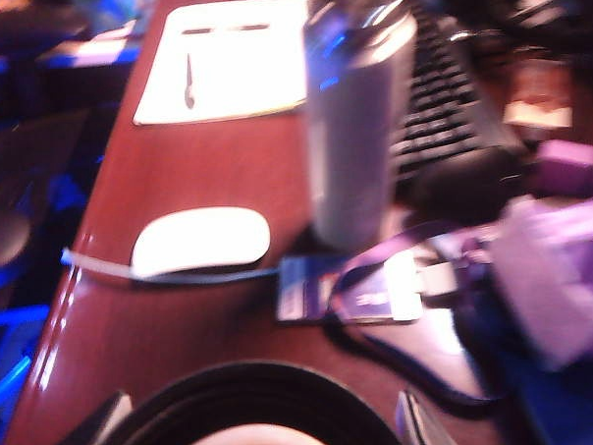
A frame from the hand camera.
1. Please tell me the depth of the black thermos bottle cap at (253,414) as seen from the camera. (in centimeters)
8.2
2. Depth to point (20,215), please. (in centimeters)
52.5
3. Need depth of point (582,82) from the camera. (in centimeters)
51.1
